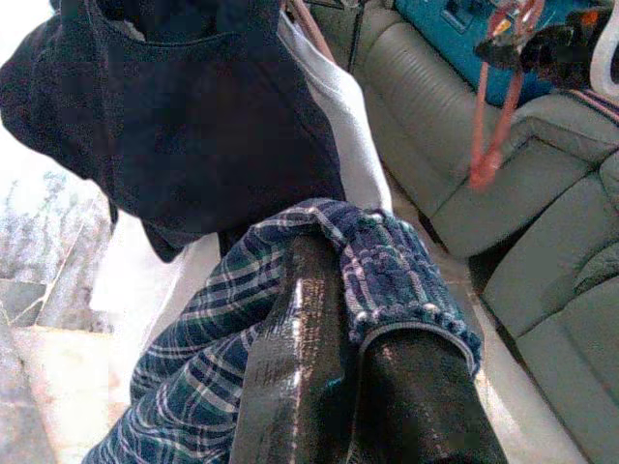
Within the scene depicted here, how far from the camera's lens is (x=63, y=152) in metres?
0.311

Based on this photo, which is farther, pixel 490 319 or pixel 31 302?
pixel 490 319

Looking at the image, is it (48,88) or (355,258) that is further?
(48,88)

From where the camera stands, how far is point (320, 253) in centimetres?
7.7

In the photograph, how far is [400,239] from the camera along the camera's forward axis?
0.250 ft

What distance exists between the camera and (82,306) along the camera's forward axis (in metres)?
0.826

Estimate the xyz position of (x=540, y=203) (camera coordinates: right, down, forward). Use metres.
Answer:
(0.551, -0.072, 0.952)

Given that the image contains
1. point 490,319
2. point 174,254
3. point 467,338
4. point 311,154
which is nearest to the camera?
point 467,338

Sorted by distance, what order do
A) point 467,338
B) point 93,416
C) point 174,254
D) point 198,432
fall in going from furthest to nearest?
point 93,416 → point 174,254 → point 198,432 → point 467,338

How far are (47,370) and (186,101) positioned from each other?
2.438 feet

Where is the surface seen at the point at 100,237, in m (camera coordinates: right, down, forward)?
(-0.500, 0.010, 0.926)

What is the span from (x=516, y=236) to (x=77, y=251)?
108.2cm

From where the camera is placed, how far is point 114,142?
0.263 metres

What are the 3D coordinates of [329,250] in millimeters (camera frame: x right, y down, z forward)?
(3, 4, 79)

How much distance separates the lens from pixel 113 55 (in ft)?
0.731

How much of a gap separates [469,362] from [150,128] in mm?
239

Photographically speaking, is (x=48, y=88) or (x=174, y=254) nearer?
(x=48, y=88)

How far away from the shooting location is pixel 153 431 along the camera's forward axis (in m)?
0.113

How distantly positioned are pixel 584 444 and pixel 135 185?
1124mm

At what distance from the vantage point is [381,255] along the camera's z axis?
7.1 centimetres

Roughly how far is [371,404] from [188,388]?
63 mm

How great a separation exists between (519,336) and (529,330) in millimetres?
36

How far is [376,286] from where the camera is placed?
0.065m
